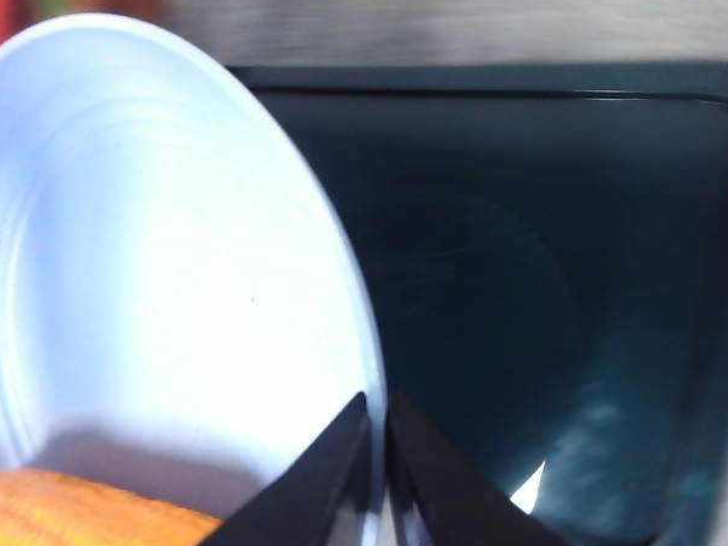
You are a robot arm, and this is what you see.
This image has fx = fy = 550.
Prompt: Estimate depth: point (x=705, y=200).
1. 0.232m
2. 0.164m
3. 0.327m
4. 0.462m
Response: 2. 0.164m

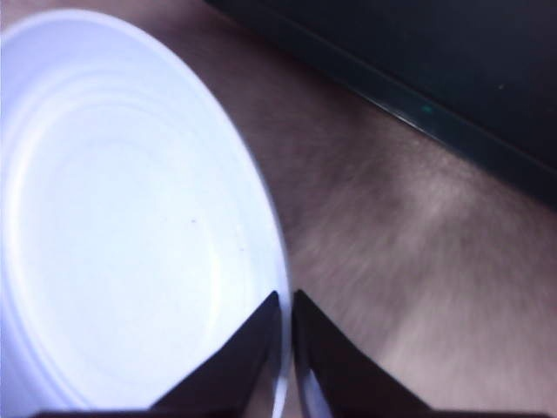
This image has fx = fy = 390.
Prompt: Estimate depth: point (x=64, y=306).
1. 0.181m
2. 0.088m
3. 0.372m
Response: 1. 0.181m

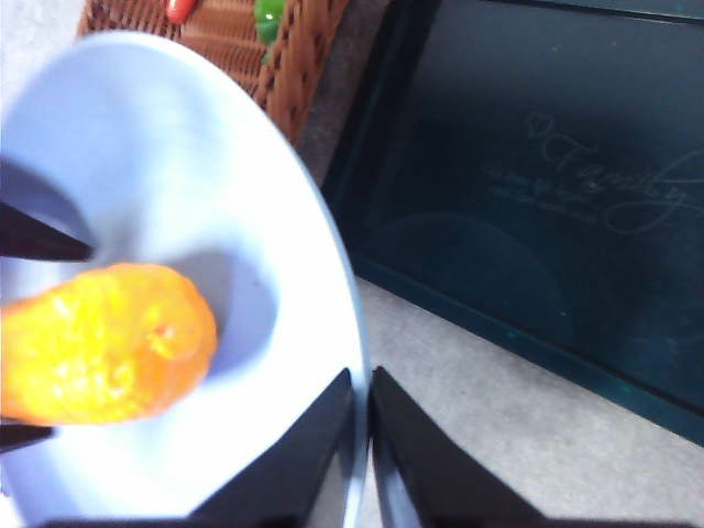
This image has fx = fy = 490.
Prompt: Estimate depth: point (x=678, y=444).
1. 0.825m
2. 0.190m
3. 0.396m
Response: 2. 0.190m

